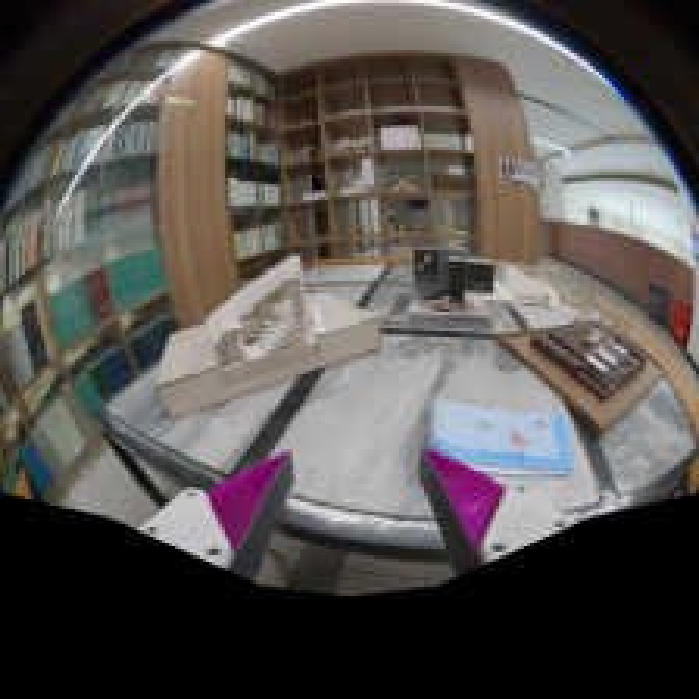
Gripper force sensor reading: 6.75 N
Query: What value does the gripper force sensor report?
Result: The gripper force sensor reports 6.75 N.
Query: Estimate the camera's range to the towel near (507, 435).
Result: 367 millimeters
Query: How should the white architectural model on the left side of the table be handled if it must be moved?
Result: It should be lifted gently by its solid base, without pressing on the delicate structure on top.
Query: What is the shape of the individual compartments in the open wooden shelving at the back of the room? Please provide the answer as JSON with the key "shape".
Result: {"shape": "rectangular"}
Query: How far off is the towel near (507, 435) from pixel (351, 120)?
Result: 3265 millimeters
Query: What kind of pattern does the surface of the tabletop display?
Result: The tabletop displays a grey, marble-like veined pattern crossed by dark bands.
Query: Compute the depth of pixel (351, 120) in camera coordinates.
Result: 2217 millimeters
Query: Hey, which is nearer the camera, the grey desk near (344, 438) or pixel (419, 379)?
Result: The grey desk near (344, 438)
